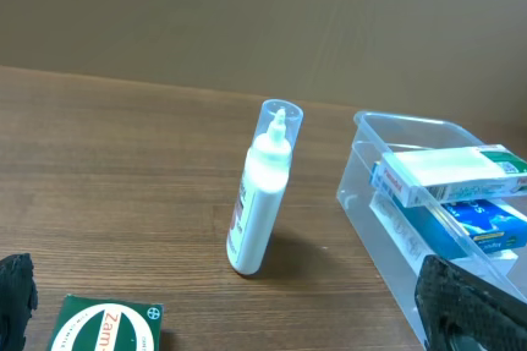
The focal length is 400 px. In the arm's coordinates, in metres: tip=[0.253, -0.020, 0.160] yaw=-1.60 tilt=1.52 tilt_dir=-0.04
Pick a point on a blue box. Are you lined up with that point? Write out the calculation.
Blue box: pixel (498, 226)
Where the gripper would land, going straight down: below the picture
Error right in the picture ≈ 0.230 m
Error up in the picture ≈ 0.169 m
Picture right, in the arm's axes = (cos(yaw), sin(yaw)) = (cos(-1.60), sin(-1.60)) = (-0.029, -1.000)
Picture up, in the arm's axes = (-sin(yaw), cos(yaw)) = (1.000, -0.029)
Move = error right × picture right + error up × picture up = 0.230 × (-0.029, -1.000) + 0.169 × (1.000, -0.029) = (0.162, -0.235) m
Target = tip + move = (0.253, -0.020) + (0.162, -0.235) = (0.415, -0.255) m
Length of the move = √(0.162² + (-0.235)²) = 0.285 m
Lined up (within 0.02 m)? 0.285 ≥ 0.02, so no
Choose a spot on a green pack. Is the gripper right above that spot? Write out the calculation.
Green pack: pixel (103, 327)
Where the gripper would land, going straight down: below the picture
Error right in the picture ≈ -0.054 m
Error up in the picture ≈ 0.077 m
Picture right, in the arm's axes = (cos(yaw), sin(yaw)) = (cos(-1.60), sin(-1.60)) = (-0.029, -1.000)
Picture up, in the arm's axes = (-sin(yaw), cos(yaw)) = (1.000, -0.029)
Move = error right × picture right + error up × picture up = -0.054 × (-0.029, -1.000) + 0.077 × (1.000, -0.029) = (0.079, 0.052) m
Target = tip + move = (0.253, -0.020) + (0.079, 0.052) = (0.332, 0.032) m
Length of the move = √(0.079² + 0.052²) = 0.095 m
Lined up (within 0.02 m)? 0.095 ≥ 0.02, so no
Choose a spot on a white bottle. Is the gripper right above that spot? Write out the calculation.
White bottle: pixel (269, 155)
Where the gripper would land, going straight down: below the picture
Error right in the picture ≈ 0.038 m
Error up in the picture ≈ 0.166 m
Picture right, in the arm's axes = (cos(yaw), sin(yaw)) = (cos(-1.60), sin(-1.60)) = (-0.029, -1.000)
Picture up, in the arm's axes = (-sin(yaw), cos(yaw)) = (1.000, -0.029)
Move = error right × picture right + error up × picture up = 0.038 × (-0.029, -1.000) + 0.166 × (1.000, -0.029) = (0.165, -0.043) m
Target = tip + move = (0.253, -0.020) + (0.165, -0.043) = (0.418, -0.063) m
Length of the move = √(0.165² + (-0.043)²) = 0.171 m
Lined up (within 0.02 m)? 0.171 ≥ 0.02, so no
